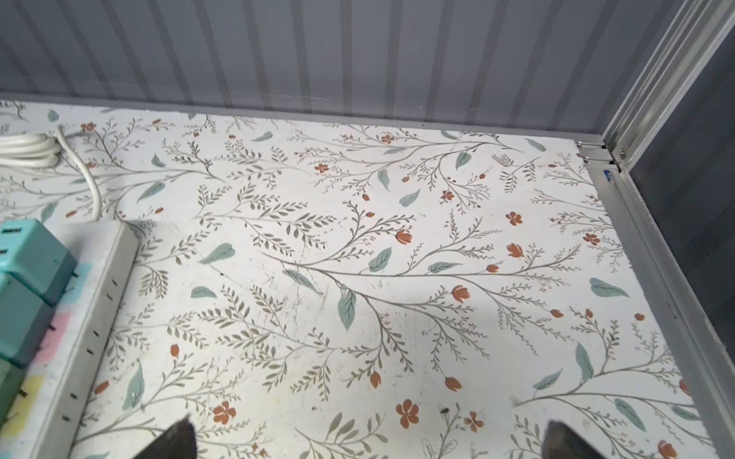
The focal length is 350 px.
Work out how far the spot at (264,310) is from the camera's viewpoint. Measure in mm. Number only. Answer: 289
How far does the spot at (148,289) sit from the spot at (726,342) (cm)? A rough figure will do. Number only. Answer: 52
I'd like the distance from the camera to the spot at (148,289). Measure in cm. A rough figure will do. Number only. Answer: 30
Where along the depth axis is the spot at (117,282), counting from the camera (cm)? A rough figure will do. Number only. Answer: 29
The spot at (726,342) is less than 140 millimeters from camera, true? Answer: No
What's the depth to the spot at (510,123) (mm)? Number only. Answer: 486
